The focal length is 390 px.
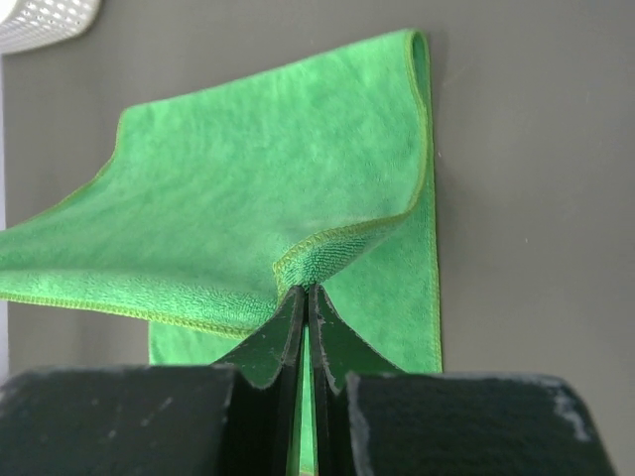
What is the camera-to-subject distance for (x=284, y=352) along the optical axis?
3.30 inches

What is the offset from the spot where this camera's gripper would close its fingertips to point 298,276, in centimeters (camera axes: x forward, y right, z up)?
(0.1, -0.4, 0.7)

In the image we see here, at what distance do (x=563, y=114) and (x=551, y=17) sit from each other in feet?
0.18

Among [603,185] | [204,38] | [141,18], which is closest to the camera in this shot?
[603,185]

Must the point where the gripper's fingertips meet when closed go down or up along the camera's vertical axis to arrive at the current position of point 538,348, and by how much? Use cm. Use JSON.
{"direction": "down", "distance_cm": 4.0}

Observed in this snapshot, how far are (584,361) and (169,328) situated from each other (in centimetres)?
33.7

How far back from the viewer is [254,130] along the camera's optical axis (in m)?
0.31

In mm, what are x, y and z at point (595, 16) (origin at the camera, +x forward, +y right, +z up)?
(201, 145, 118)

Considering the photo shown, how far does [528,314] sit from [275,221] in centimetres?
16.9

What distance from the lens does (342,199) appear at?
26.8 cm

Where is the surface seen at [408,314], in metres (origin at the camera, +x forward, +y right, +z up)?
(0.254, 0.059, -0.048)

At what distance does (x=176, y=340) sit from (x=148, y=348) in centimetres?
4.9

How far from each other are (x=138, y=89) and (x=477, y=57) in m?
0.34

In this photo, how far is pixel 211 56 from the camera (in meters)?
0.35

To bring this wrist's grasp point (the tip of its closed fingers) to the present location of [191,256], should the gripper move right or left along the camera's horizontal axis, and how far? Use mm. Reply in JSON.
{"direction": "left", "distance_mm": 80}

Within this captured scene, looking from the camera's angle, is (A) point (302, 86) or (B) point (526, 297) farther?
(A) point (302, 86)

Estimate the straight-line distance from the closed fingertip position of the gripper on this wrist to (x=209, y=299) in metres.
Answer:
0.06

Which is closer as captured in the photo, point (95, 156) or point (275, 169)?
point (275, 169)

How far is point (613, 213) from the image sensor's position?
198 mm

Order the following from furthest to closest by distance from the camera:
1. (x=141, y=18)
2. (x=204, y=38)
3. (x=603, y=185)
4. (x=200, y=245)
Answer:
(x=141, y=18) → (x=204, y=38) → (x=200, y=245) → (x=603, y=185)

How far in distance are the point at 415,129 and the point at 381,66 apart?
1.96 inches

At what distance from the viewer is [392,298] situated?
0.855ft

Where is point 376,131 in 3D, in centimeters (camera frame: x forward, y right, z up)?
(26.2, 4.0, 7.4)

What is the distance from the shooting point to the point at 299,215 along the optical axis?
27.4 cm

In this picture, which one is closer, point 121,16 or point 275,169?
point 275,169

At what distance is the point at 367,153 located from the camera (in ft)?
0.87

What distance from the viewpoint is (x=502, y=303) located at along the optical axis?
22.7cm
